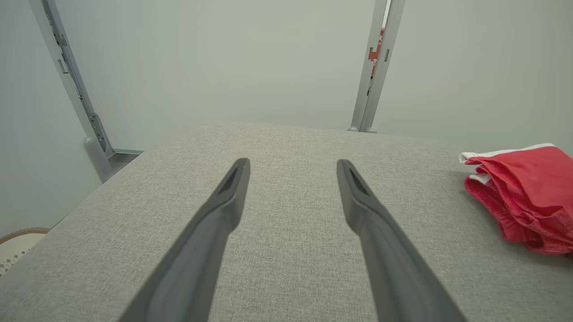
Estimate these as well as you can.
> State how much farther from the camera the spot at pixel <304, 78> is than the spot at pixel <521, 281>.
That's about 51.8cm.
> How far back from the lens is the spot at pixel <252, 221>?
It's roughly 24.1cm from the lens.
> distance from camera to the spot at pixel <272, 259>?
Looks like 20.6cm.
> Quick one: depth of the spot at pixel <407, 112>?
It's roughly 73.3cm from the lens.
